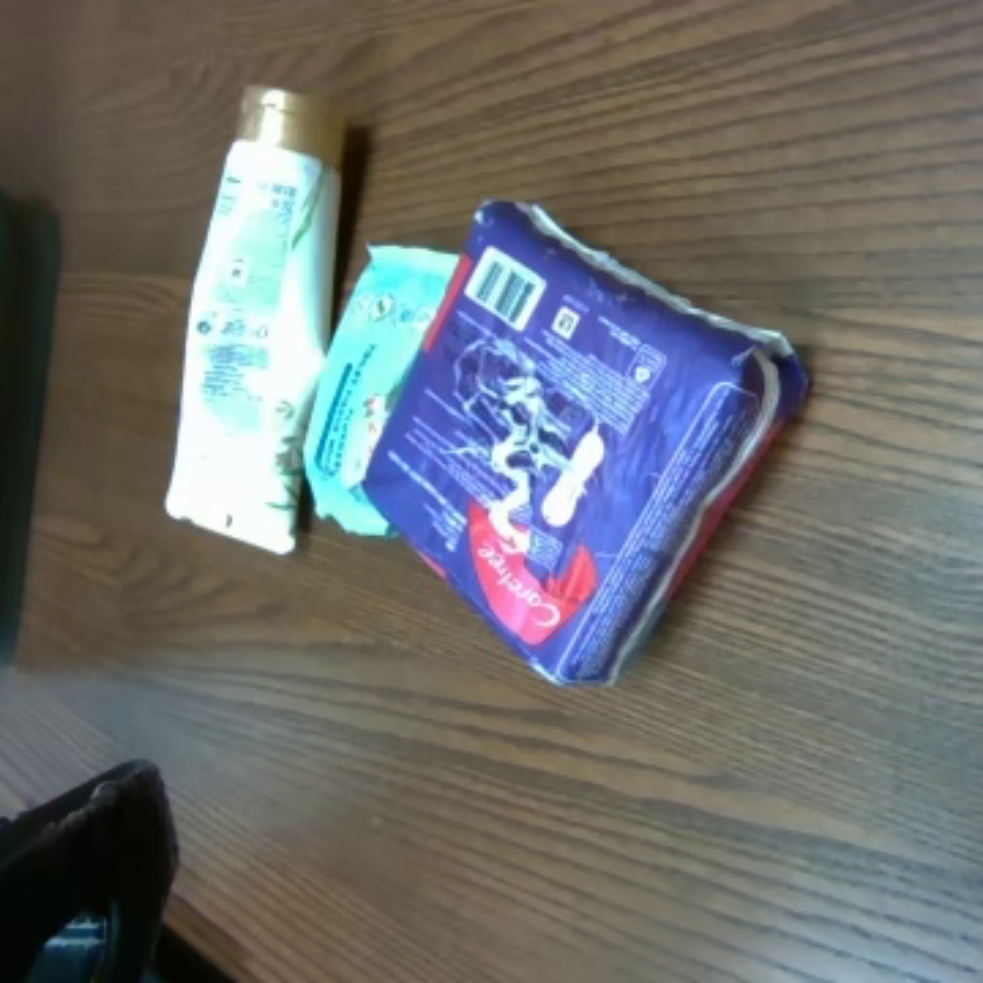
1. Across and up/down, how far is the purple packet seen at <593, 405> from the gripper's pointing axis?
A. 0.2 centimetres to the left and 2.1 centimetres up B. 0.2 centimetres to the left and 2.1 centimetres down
B
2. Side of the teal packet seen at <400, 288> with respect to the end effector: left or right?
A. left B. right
A
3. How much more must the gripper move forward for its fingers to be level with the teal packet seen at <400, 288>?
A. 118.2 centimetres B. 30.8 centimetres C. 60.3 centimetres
B
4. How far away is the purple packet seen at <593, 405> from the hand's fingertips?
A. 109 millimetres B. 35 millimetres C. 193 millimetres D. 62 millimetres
C
